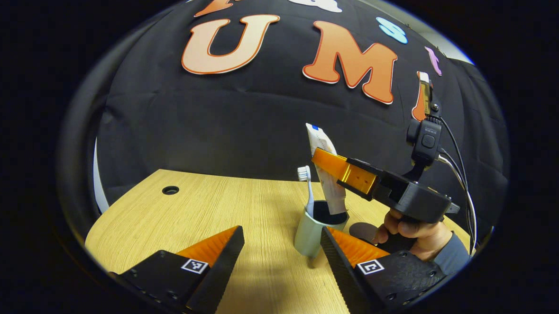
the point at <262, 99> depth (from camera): 42.9 cm
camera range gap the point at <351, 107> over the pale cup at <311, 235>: 24.4 cm
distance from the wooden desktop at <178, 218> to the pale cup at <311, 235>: 29.0 cm
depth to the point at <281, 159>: 51.5 cm
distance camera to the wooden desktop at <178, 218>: 26.5 cm
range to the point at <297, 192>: 48.0 cm
